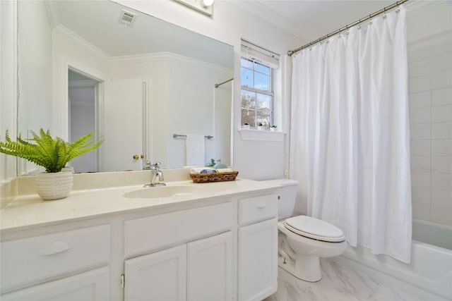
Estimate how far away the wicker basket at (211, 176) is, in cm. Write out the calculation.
Edge pixels: (190, 178), (237, 175)
True span ≈ 34.7 cm
Span in the image = √((237 − 190)² + (178 − 175)²) = 47 px
Focal length ≈ 200 px
Distance from the camera = focal length × true span ÷ span in the image = 200 × 34.7 ÷ 47 = 147.7 cm
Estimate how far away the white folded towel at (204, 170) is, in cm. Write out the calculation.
Edge pixels: (189, 170), (216, 170)
True span ≈ 19.5 cm
Span in the image = 216 − 189 = 27 px
Distance from the camera = focal length × true span ÷ span in the image = 200 × 19.5 ÷ 27 = 144.4 cm
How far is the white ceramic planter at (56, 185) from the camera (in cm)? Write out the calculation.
Edge pixels: (35, 185), (72, 185)
True span ≈ 17.3 cm
Span in the image = 72 − 35 = 37 px
Distance from the camera = focal length × true span ÷ span in the image = 200 × 17.3 ÷ 37 = 93.5 cm
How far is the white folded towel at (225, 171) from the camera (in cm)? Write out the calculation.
Edge pixels: (216, 171), (233, 170)
True span ≈ 13.4 cm
Span in the image = √((233 − 216)² + (171 − 170)²) = 17 px
Distance from the camera = focal length × true span ÷ span in the image = 200 × 13.4 ÷ 17 = 157.6 cm
